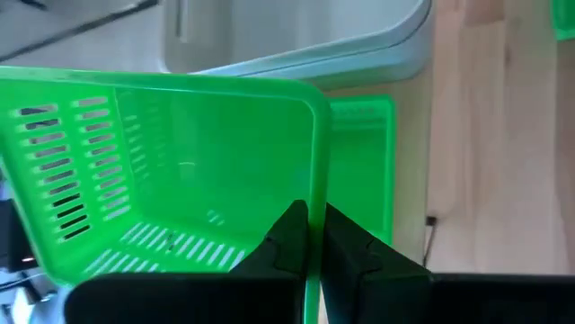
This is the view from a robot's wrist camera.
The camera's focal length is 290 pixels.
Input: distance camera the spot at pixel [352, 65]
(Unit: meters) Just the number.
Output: 0.189
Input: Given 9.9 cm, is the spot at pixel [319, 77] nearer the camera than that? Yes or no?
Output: No
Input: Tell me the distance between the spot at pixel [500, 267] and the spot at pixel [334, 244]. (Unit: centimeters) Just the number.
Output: 34.1
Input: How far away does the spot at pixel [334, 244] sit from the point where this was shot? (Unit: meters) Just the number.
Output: 0.075
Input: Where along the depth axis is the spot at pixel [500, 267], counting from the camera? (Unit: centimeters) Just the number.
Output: 31.7
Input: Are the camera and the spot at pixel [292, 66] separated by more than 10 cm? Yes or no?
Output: Yes
